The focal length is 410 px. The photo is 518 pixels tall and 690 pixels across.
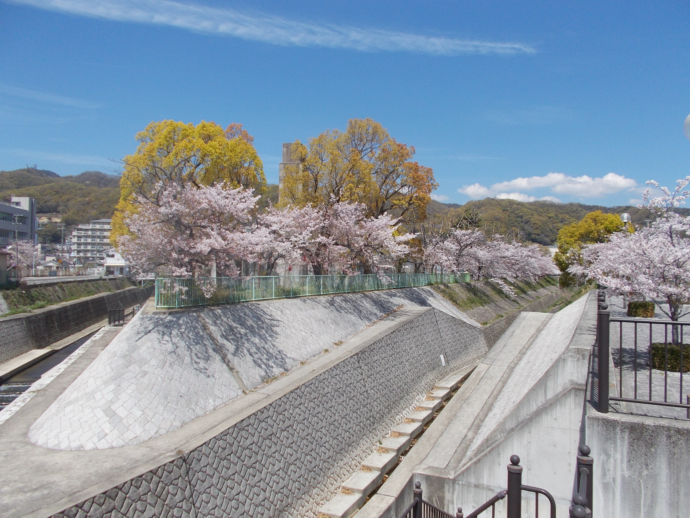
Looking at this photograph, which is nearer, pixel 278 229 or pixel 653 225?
pixel 653 225

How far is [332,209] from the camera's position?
21.1m

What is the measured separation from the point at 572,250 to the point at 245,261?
32.6 metres

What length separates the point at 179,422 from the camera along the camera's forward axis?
8.86m

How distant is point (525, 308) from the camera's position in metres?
37.7

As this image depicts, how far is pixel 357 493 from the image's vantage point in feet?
31.8

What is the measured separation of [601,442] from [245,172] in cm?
2018

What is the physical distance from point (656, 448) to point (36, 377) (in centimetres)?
1926

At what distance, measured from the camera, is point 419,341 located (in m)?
17.0

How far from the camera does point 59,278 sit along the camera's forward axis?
40.8m

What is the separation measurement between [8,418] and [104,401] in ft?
8.21

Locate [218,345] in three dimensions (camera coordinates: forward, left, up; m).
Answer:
(11.80, 3.67, -2.49)

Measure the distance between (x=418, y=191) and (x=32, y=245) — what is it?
156 feet

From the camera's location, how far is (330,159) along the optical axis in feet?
76.0

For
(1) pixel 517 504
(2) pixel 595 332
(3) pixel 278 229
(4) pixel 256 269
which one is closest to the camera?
(1) pixel 517 504

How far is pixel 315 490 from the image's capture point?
364 inches

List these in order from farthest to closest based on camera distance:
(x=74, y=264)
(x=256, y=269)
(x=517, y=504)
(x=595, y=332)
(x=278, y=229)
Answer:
(x=74, y=264) → (x=256, y=269) → (x=278, y=229) → (x=595, y=332) → (x=517, y=504)

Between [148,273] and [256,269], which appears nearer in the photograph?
[148,273]

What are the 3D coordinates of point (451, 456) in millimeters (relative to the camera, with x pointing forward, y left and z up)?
(8219, -2141, -3965)

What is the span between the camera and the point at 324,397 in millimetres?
10664

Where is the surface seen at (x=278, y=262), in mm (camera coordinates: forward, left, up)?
(25422, 4163, -217)

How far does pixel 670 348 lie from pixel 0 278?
28825 mm

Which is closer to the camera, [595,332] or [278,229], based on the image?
[595,332]
